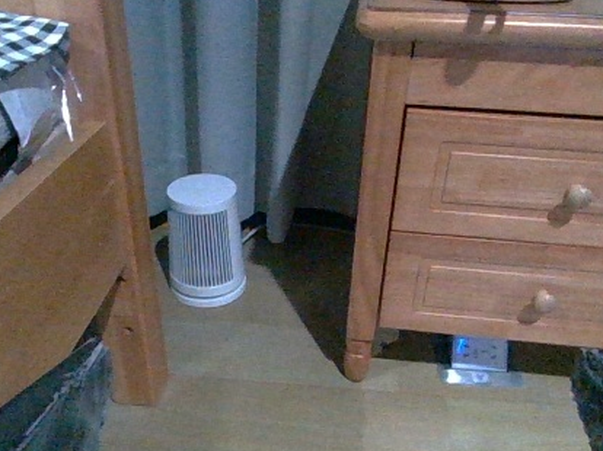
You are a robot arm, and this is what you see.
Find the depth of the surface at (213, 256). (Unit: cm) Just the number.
89.0
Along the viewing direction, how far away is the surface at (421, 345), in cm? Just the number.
86.6
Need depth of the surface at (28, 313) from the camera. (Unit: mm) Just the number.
405
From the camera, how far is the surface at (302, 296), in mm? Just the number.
966
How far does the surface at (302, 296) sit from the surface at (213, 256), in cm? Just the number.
17.0
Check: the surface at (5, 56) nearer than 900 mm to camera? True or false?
true
